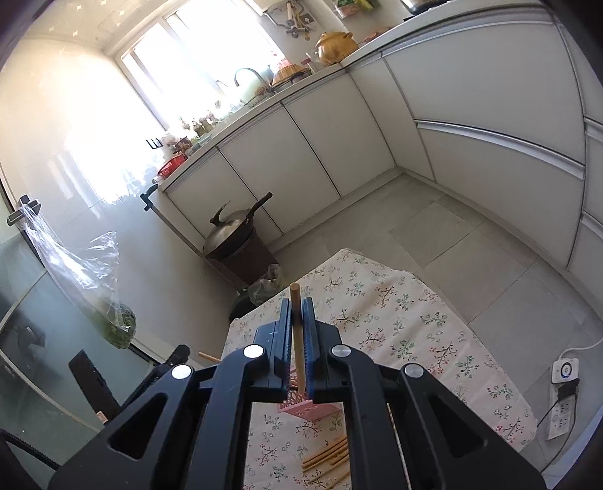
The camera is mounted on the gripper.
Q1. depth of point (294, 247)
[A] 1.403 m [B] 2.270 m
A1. [A] 1.403 m

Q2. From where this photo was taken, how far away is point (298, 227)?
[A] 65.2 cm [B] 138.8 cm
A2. [B] 138.8 cm

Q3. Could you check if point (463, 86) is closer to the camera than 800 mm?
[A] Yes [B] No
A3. [A] Yes

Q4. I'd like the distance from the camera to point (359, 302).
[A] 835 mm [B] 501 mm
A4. [B] 501 mm

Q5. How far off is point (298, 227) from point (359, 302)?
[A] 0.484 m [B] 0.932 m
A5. [B] 0.932 m

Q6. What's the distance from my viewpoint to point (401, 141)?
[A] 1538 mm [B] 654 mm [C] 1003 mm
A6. [C] 1003 mm

